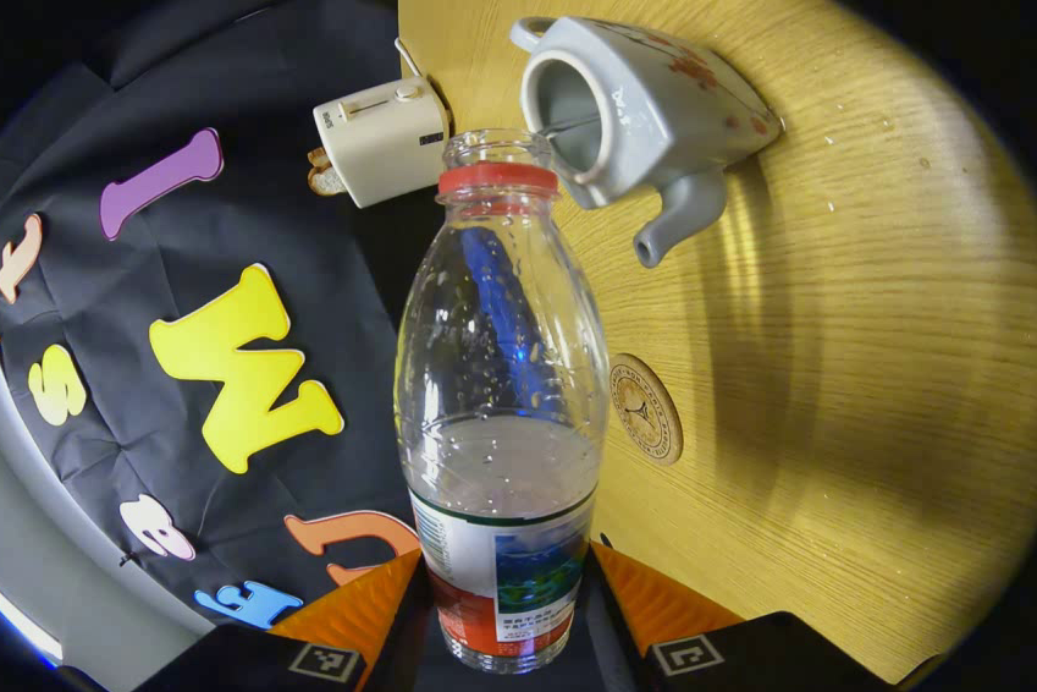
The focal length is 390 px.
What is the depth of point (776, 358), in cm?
15.0
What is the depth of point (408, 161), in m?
0.382
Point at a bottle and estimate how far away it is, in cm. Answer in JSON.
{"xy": [503, 358], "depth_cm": 8.8}
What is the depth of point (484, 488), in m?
0.091
